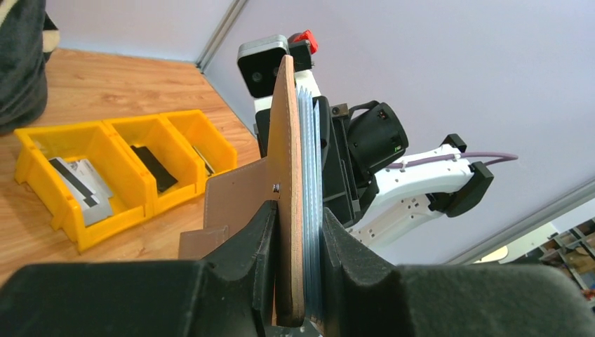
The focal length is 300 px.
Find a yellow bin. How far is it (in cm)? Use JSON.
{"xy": [81, 140], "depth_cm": 49.8}
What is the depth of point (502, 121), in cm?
73.3
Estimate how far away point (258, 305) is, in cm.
8.1
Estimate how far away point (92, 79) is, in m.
0.660
